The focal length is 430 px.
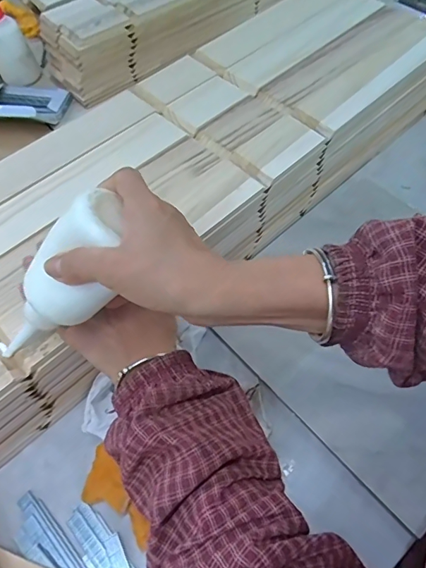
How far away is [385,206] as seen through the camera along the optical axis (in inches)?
21.70

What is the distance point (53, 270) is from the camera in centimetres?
28.4

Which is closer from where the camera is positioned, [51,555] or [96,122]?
[51,555]

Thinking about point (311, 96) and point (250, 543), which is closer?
point (250, 543)

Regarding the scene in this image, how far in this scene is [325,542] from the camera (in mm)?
262

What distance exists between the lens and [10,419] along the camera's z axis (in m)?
0.389

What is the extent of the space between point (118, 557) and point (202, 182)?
354 mm

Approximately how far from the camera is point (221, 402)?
0.332 metres

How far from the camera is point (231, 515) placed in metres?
0.261

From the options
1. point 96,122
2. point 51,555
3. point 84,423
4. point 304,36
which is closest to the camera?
point 51,555

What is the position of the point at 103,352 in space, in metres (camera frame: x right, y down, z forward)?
(-0.086, 0.054, 0.352)

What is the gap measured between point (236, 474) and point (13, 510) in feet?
0.813

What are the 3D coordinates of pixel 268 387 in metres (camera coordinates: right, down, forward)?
(0.057, 0.105, 0.442)

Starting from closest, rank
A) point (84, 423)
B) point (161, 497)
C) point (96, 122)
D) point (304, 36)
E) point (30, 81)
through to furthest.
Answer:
point (161, 497)
point (84, 423)
point (96, 122)
point (304, 36)
point (30, 81)

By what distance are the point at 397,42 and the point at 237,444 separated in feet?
1.852

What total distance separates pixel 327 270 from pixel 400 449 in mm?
251

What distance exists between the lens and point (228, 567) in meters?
0.238

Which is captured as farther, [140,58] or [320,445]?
[140,58]

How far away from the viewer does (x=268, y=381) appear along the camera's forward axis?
1.454ft

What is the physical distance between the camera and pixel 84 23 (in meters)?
0.666

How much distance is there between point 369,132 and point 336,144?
88 mm

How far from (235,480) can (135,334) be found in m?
0.134

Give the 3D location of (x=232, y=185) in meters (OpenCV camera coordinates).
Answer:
(0.021, -0.102, 0.448)
